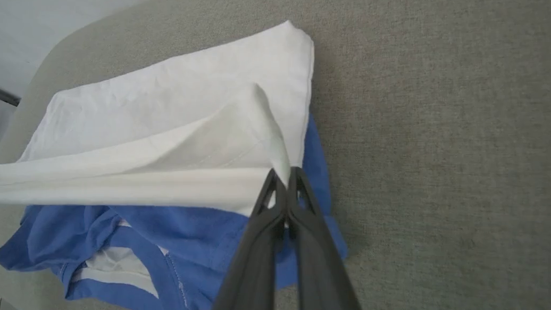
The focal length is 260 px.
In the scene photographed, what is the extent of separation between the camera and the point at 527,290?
0.367 ft

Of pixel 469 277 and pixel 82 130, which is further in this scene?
pixel 82 130

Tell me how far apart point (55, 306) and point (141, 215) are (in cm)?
16.0

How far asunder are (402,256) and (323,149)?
0.076 m

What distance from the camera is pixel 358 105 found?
172 millimetres

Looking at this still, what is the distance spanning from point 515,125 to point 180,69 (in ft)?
0.846

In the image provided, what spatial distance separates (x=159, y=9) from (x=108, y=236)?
0.301 meters

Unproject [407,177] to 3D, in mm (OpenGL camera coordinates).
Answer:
(74, -13, -146)

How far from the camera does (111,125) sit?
260 millimetres

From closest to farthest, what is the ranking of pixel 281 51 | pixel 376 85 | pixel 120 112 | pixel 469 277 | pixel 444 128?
1. pixel 469 277
2. pixel 444 128
3. pixel 376 85
4. pixel 281 51
5. pixel 120 112

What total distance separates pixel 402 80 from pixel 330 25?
0.265ft

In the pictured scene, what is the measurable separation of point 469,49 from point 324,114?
9.8 centimetres

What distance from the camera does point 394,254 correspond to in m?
0.139

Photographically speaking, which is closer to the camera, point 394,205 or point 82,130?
point 394,205

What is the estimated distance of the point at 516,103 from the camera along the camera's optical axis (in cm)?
13.4

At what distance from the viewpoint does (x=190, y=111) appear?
0.226m

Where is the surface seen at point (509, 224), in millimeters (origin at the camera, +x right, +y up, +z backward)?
(112, -34, -121)

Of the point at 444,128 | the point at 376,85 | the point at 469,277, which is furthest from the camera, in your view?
the point at 376,85

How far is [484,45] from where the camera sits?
151mm

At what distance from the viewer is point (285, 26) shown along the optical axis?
0.208 metres

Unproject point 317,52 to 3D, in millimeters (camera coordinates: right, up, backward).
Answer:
(33, 80, -202)

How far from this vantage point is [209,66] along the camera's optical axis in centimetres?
23.6

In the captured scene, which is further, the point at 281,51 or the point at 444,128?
the point at 281,51
